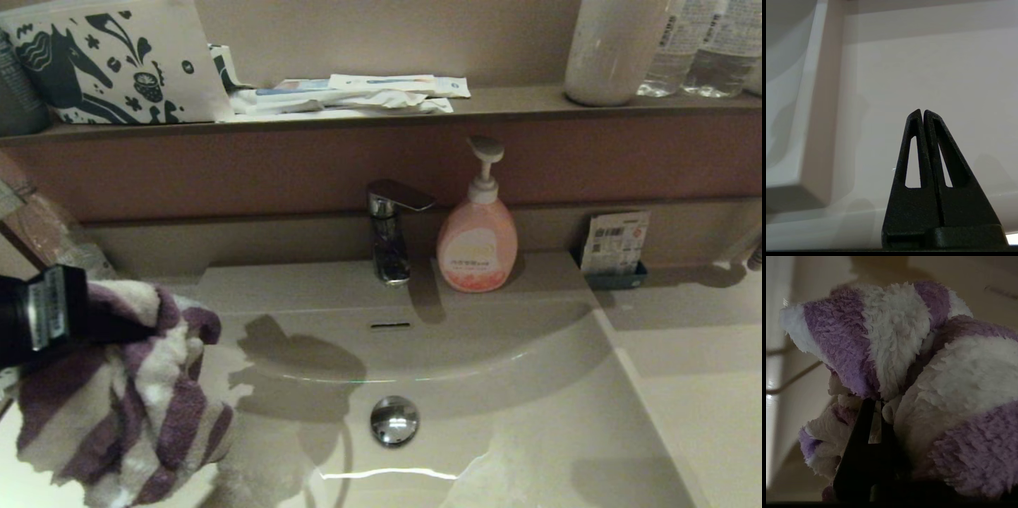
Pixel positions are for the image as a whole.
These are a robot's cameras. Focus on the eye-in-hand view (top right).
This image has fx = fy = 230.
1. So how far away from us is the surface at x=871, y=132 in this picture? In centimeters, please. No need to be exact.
25 centimeters
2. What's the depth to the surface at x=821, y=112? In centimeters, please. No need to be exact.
23 centimeters
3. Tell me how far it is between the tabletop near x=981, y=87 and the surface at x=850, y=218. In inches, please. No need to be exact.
8 inches
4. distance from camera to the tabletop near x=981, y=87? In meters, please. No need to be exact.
0.27 meters
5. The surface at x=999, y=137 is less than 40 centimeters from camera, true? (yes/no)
yes
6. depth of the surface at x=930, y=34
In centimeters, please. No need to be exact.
33 centimeters
